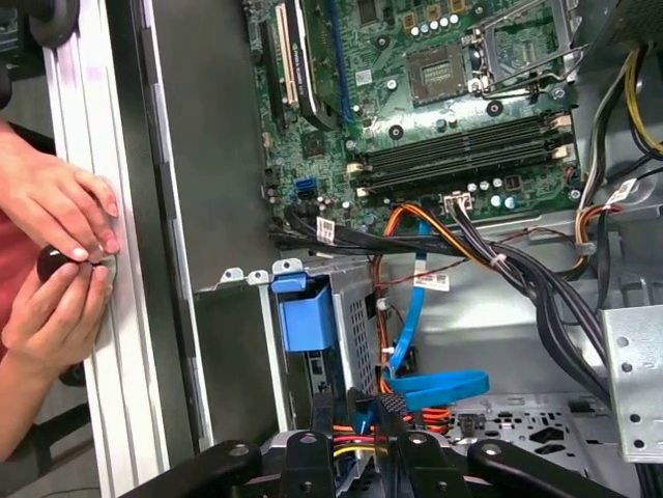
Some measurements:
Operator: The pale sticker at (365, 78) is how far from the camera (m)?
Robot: 0.342 m
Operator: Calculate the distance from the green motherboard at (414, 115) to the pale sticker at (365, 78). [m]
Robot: 0.054 m
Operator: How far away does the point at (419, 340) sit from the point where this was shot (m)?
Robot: 0.352 m
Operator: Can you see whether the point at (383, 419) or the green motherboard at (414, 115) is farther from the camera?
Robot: the green motherboard at (414, 115)
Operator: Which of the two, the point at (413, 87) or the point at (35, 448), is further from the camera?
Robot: the point at (35, 448)
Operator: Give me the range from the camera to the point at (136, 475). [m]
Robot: 0.474 m
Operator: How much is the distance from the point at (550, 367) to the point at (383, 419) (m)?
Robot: 0.238 m
